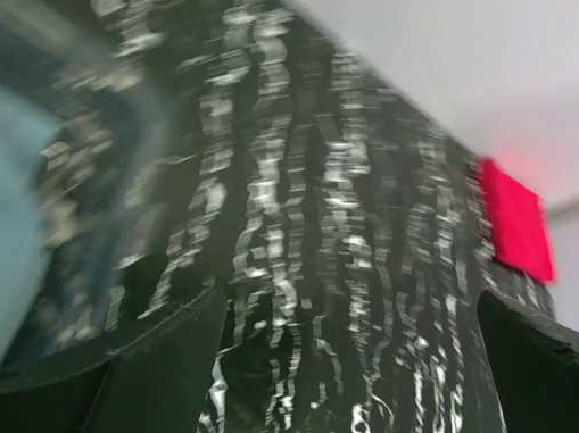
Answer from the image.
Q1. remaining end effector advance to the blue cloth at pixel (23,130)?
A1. Roughly 17.0 centimetres ahead of the tips.

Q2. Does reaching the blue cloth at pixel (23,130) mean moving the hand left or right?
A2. Looks like left.

